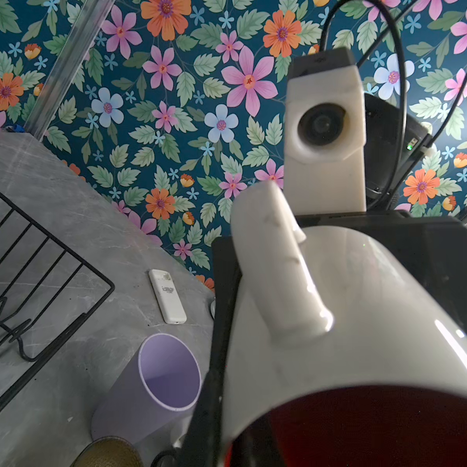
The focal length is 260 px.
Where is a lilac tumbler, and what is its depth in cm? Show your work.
Position in the image: (131, 415)
Edge pixels: (118, 376), (175, 417)
Size in the image = √((175 − 118)² + (417 − 376)²) = 70 px
Physical size ≈ 7.7 cm
Depth = focal length × physical size / size in the image = 260 × 7.7 / 70 = 28.6 cm
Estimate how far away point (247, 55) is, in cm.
62.4
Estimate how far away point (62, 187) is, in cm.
60.5
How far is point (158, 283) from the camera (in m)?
0.583
